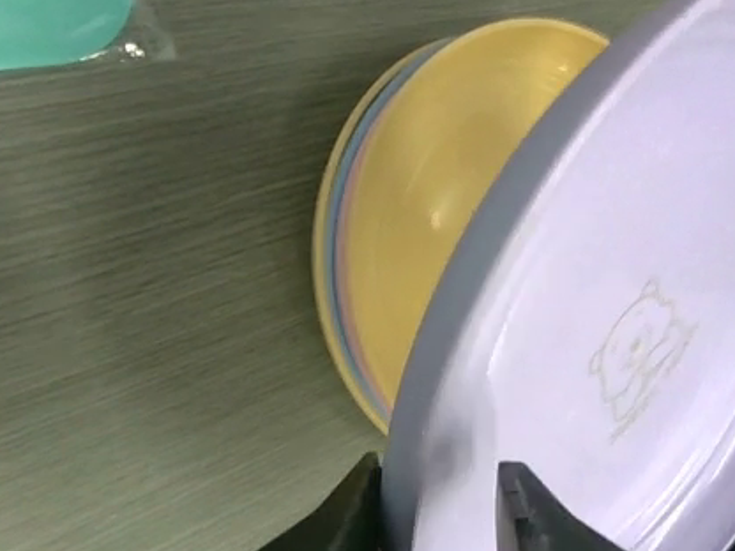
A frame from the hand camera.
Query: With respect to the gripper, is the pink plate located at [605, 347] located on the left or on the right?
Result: For the pink plate located at [605, 347], it's right.
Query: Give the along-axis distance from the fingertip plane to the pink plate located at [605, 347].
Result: 1.5 in ahead.
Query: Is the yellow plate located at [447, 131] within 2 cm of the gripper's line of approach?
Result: Nope
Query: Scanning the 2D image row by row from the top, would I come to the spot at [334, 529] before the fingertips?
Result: Nope.
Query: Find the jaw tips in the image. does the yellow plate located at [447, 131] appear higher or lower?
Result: In the image, the yellow plate located at [447, 131] appears higher than the jaw tips.
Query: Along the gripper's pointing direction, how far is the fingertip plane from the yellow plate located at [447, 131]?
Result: 7.5 in.
